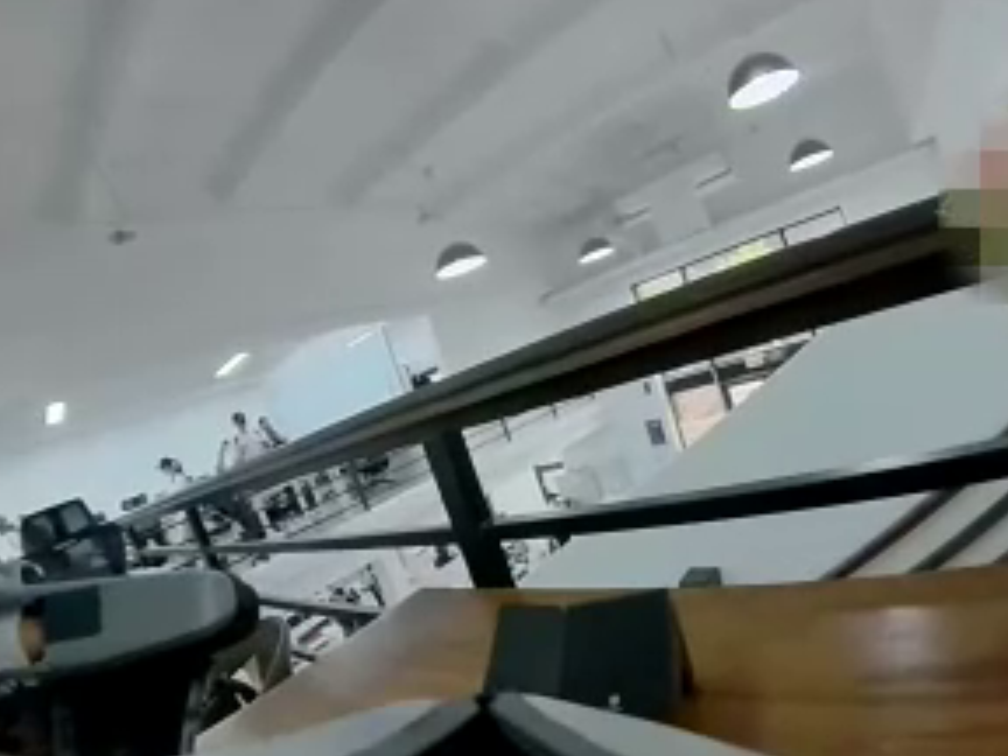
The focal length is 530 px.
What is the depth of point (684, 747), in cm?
8.3
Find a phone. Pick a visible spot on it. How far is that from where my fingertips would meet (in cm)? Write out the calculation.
Where the fingertips would meet: at (451, 692), depth ≈ 10.7 cm
Phone: at (582, 652), depth ≈ 33.1 cm
Ahead = object depth - fingertip depth = 33.1 - 10.7 = 22.4 cm
Right of the fingertips ≈ 7.2 cm
Down from the fingertips ≈ 8.4 cm
Straight-line distance = sqrt(ahead^2 + right^2 + down^2) = sqrt(22.4^2 + 7.2^2 + 8.4^2) = 25.0 cm
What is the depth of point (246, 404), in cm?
507.4
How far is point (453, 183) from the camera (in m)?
5.195
